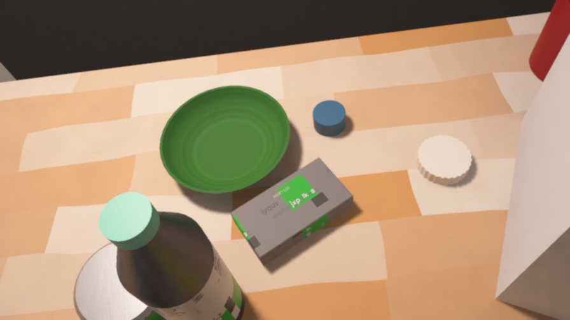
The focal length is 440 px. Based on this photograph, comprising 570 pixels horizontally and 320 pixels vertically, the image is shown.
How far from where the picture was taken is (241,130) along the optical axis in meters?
0.506

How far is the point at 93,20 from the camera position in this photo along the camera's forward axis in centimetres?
84.6

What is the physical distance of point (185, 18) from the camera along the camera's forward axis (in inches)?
33.71

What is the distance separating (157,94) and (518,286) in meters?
0.441

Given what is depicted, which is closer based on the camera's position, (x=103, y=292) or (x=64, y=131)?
(x=103, y=292)

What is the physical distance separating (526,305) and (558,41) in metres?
0.272

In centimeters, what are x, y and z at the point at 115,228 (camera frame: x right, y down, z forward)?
(-9.2, 3.7, 24.1)

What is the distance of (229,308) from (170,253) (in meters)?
0.116

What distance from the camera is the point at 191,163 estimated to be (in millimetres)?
485

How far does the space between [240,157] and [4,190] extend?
0.896 ft

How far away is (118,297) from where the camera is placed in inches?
15.06

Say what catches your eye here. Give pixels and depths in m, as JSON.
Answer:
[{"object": "bottle", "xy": [169, 261], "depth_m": 0.266}, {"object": "box", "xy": [292, 210], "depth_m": 0.422}, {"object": "cap", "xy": [443, 160], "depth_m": 0.444}, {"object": "cylinder", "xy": [329, 118], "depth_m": 0.480}]

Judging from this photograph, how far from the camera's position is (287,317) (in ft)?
1.284

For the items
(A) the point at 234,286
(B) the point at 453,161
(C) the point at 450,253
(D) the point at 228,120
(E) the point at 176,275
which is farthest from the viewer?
(D) the point at 228,120

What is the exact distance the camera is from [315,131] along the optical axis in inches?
19.61

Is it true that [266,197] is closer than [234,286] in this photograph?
No

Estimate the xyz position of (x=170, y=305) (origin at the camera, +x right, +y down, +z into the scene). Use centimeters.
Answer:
(-7.5, 9.5, 28.8)

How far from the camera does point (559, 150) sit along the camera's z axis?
313 mm
